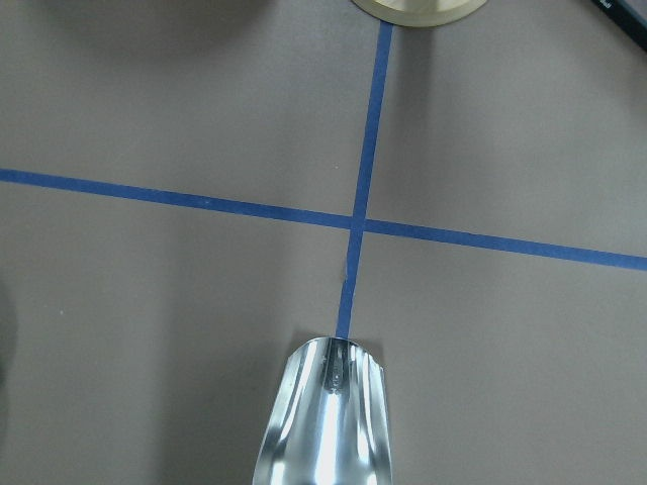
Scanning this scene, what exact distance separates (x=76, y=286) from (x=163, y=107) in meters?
0.155

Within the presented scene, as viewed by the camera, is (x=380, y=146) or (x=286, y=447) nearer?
(x=286, y=447)

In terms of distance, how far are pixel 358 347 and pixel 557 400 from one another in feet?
0.516

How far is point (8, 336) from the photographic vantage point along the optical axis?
0.364m

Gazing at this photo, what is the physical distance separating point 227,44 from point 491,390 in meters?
0.334

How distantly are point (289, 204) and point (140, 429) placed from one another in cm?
20.9

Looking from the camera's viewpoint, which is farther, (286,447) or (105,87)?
(105,87)

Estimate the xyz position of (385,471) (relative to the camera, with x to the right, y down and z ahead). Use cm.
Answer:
(4.4, 16.5, 33.4)

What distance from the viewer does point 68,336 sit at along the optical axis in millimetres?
363

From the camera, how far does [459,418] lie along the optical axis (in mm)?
356

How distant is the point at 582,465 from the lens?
354 mm

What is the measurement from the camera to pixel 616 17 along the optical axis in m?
0.353

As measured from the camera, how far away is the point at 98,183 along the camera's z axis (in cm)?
36.4

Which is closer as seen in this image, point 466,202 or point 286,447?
point 286,447

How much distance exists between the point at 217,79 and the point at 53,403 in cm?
28.3

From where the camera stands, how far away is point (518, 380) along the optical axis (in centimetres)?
35.5

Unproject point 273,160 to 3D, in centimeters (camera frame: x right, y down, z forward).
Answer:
(-4.0, -6.2, 36.1)

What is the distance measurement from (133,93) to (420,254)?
254mm

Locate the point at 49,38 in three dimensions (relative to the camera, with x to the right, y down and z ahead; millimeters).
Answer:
(-217, -159, 366)

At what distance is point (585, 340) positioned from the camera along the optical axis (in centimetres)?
35.5

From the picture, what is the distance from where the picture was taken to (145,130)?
363 millimetres
